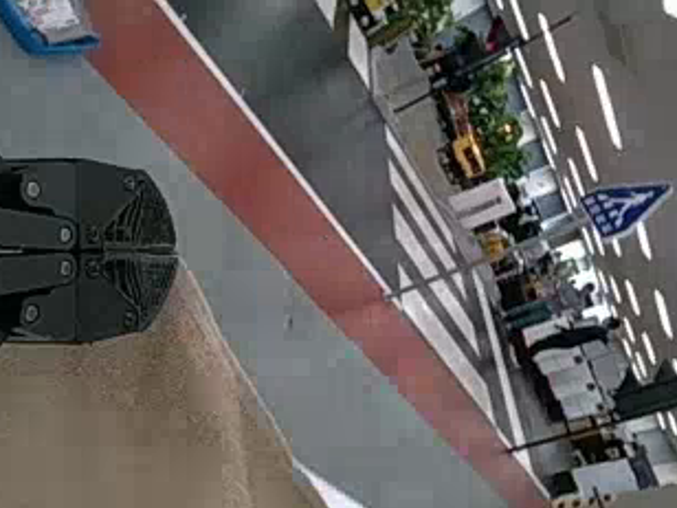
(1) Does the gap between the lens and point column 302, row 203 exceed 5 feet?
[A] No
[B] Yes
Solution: [B]
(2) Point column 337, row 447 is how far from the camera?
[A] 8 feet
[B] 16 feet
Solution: [A]
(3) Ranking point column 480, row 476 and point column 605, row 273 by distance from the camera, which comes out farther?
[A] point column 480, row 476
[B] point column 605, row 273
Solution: [B]
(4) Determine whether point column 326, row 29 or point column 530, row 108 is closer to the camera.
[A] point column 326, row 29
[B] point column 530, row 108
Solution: [A]
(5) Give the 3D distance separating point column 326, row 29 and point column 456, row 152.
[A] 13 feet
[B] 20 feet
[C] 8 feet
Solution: [A]
